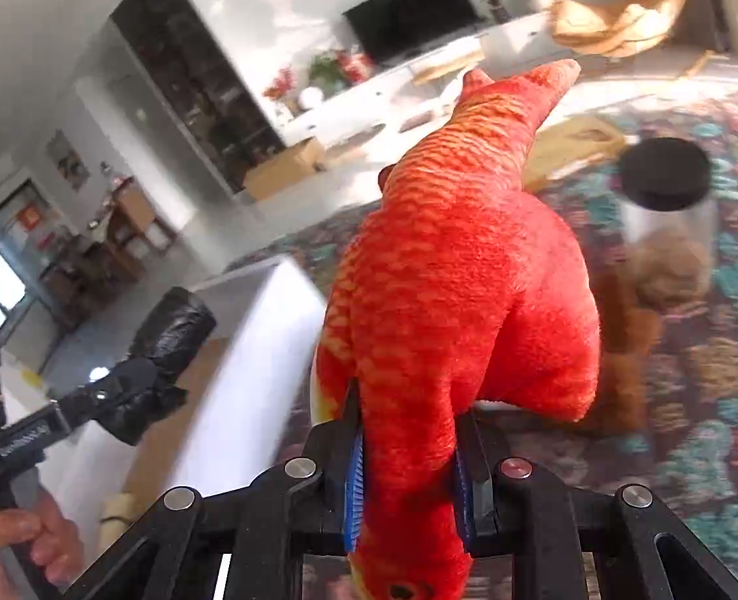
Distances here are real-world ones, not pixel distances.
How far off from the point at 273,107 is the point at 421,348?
3366 millimetres

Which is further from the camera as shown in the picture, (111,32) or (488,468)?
(111,32)

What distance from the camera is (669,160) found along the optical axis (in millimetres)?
209

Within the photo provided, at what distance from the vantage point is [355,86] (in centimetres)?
264.2

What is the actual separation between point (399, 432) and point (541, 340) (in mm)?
43

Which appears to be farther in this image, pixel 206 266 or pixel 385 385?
pixel 206 266

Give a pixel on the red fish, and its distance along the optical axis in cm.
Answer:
[459,312], 8.8 cm

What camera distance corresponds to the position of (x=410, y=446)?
8.8 cm

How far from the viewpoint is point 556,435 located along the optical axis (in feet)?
0.823

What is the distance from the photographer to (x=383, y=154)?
2.431m

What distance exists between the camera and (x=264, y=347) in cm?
43.2

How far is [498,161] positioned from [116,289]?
4.837 metres

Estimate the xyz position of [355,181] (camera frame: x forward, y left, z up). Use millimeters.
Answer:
(2360, 91, 714)

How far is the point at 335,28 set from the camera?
8.204 feet

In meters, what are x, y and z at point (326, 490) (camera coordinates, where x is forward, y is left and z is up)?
(0.076, 0.009, -0.039)

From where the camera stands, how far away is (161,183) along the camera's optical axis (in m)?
3.839

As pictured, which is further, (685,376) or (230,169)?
(230,169)

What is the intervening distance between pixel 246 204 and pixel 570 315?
3495 millimetres
